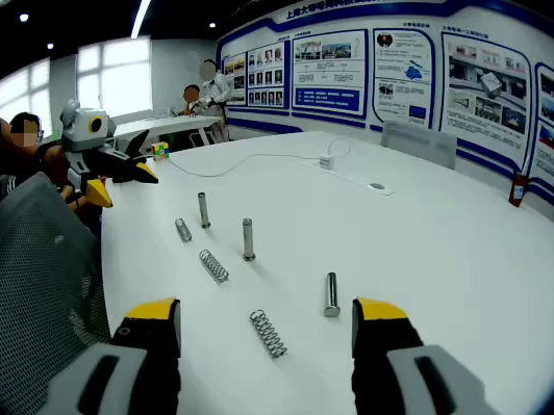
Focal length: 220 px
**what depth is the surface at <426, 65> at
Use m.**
About 1.339 meters from the camera.

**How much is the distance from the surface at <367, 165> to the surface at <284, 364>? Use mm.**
Roughly 663 millimeters.

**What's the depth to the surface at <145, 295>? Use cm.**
Somewhere near 21.0 centimeters.

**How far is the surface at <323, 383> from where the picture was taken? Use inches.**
Estimated at 5.5 inches.

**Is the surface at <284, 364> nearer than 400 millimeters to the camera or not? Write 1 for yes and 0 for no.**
1

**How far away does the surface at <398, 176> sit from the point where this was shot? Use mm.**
Roughly 609 millimeters.

